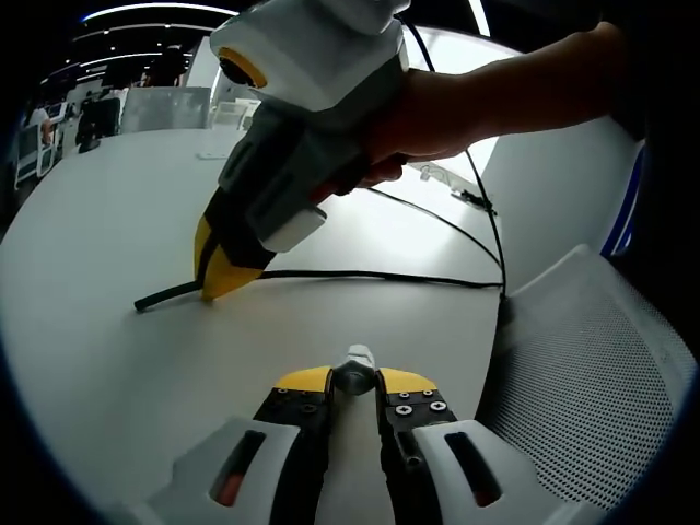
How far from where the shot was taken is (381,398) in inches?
3.32

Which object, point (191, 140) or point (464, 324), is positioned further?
point (191, 140)

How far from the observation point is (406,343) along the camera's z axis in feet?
0.57

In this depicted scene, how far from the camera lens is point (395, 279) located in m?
0.25

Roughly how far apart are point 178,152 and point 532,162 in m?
2.73

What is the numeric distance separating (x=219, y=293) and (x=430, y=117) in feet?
0.52

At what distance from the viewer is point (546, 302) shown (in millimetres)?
244

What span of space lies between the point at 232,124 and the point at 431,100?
3.36 meters

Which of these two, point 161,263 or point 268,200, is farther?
point 161,263

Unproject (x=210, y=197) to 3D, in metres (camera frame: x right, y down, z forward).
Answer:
(-0.192, -0.090, 0.258)

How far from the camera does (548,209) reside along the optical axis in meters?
1.68

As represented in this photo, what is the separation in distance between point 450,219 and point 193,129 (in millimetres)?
1063

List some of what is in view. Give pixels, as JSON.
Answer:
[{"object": "cable gland", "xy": [357, 358]}]

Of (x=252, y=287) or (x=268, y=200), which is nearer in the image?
(x=268, y=200)

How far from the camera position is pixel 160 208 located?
0.646ft

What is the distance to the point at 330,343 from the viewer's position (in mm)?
151

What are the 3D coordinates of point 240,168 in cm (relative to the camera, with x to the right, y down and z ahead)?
(-6.5, -5.5, 11.2)

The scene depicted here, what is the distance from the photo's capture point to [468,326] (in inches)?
8.70
